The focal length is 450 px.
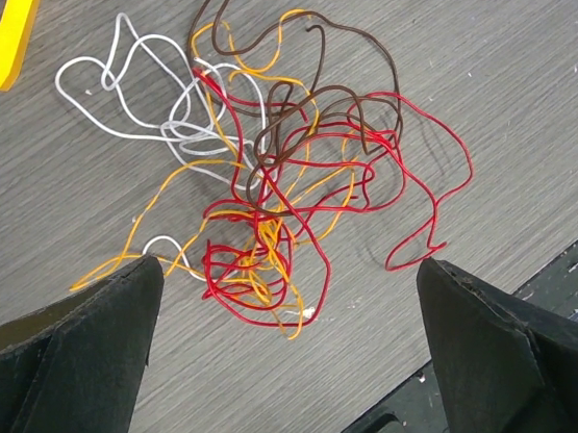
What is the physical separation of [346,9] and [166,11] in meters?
0.106

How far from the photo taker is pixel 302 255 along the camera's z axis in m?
0.297

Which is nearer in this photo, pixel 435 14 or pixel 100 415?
pixel 100 415

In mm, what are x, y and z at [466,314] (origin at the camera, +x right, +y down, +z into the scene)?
(43, 24, 107)

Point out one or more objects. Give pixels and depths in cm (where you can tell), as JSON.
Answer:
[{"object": "cables", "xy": [280, 199]}, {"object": "table", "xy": [541, 84], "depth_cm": 32.1}]

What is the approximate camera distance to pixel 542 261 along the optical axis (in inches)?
14.08

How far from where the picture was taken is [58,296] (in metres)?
0.259

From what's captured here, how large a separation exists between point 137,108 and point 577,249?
0.355 meters

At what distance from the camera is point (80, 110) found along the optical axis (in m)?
0.242

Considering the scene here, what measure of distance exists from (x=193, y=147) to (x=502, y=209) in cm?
23.2

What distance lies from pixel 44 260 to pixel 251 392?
0.156 m

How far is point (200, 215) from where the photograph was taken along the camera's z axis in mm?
272

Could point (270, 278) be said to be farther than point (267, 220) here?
Yes

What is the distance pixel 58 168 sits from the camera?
24.5cm

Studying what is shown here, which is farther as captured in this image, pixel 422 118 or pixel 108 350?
pixel 422 118

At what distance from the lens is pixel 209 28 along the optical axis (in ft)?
0.821

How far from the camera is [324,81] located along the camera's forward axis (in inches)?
10.84

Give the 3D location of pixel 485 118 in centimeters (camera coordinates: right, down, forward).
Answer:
(14.0, -7.0, 31.4)
